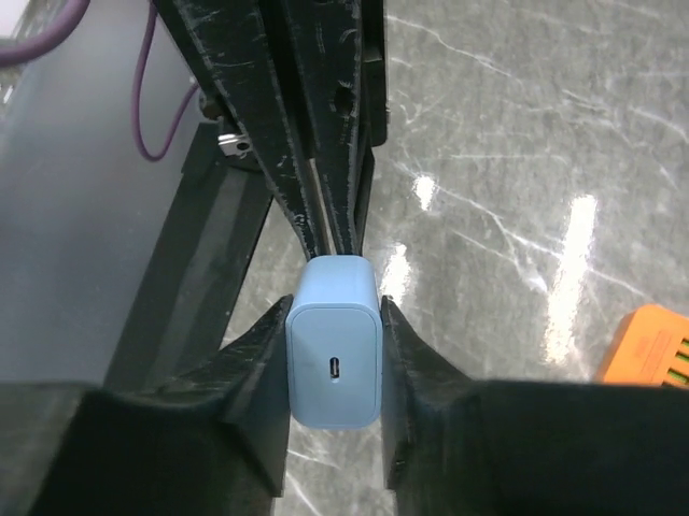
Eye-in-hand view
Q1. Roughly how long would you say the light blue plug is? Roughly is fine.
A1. 6 cm.

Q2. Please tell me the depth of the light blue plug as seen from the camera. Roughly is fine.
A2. 12 cm.

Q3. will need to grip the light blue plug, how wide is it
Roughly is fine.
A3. 2 cm.

